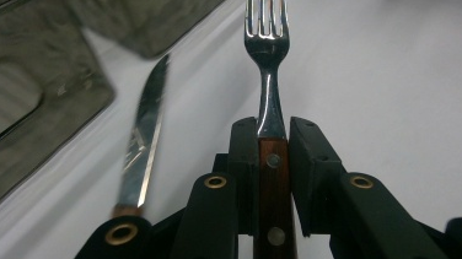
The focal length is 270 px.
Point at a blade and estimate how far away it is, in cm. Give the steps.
Position in the image: (141, 143)
Edge pixels: (132, 133), (157, 139)
Apparent span = sqrt((157 - 132)**2 + (139 - 133)**2) = 26 px
Real span ~ 1.6 cm
Depth = focal length * real span / apparent span = 270 * 1.6 / 26 = 16.6 cm
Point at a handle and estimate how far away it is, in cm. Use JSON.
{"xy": [274, 241], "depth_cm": 7.8}
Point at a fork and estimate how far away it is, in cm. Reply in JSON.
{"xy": [267, 39], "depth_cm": 12.7}
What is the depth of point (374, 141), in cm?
16.4
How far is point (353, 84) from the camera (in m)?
0.19
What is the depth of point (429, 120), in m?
0.17
